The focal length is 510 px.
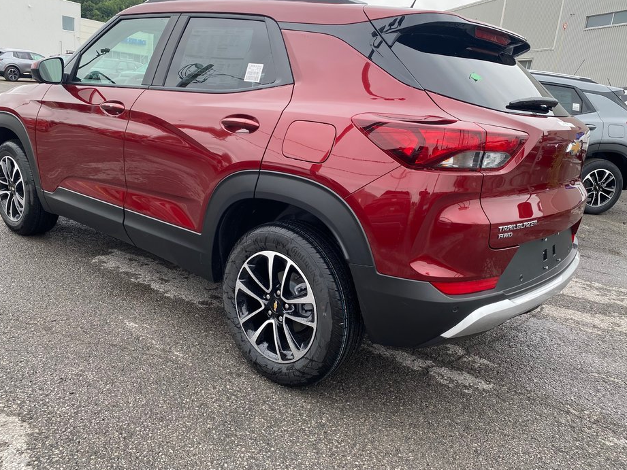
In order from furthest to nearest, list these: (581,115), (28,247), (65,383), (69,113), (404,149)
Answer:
1. (581,115)
2. (28,247)
3. (69,113)
4. (65,383)
5. (404,149)

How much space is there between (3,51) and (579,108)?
27.4m

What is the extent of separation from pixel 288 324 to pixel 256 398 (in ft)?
1.20

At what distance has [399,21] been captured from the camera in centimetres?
219

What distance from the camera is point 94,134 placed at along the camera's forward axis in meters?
3.15

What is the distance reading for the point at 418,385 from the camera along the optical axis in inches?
102

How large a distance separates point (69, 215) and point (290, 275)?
202 cm

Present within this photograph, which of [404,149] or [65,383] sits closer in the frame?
[404,149]

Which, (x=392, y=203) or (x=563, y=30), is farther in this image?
(x=563, y=30)

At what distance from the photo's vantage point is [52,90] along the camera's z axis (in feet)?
11.6

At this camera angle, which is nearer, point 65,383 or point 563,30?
point 65,383

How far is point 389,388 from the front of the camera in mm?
2526

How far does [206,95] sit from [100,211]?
3.91 ft

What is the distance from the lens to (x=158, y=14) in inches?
121

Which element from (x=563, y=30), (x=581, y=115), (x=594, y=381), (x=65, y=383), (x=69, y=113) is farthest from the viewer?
(x=563, y=30)

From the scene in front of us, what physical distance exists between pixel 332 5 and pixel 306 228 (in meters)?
1.05

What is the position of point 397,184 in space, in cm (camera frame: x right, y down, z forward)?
(33, -19, 196)

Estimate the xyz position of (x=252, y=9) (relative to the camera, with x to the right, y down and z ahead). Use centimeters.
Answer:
(-32, -117, 261)

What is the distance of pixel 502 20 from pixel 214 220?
34.7 m

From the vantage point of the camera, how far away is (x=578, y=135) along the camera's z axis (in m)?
2.49

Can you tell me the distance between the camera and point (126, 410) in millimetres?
2190

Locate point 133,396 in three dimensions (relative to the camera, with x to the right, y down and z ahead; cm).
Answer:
(-81, 73, 228)

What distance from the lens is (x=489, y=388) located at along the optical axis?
8.58 feet
